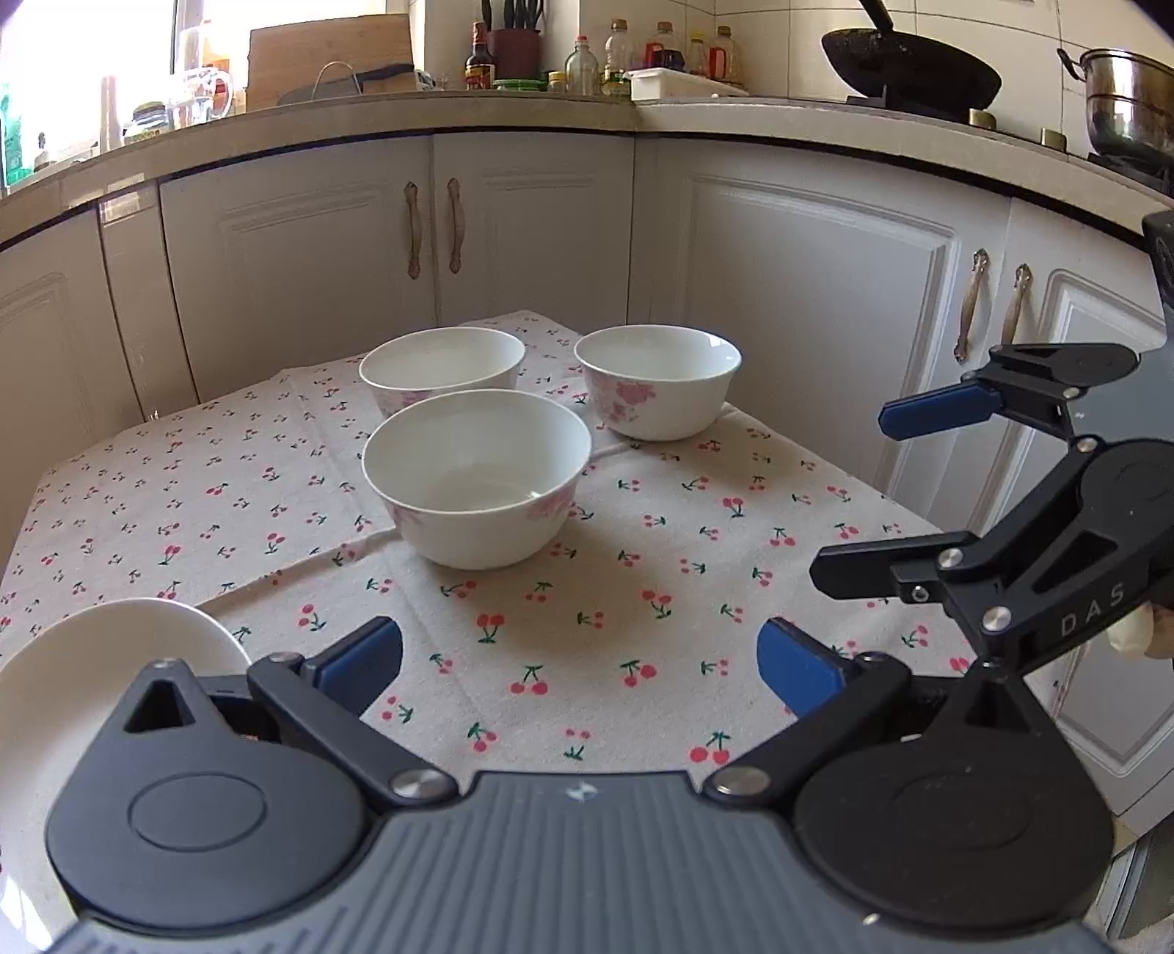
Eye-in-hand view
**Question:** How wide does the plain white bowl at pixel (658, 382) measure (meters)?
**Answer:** ~0.088 meters

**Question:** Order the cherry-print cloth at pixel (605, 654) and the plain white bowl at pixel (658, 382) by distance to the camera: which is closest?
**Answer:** the cherry-print cloth

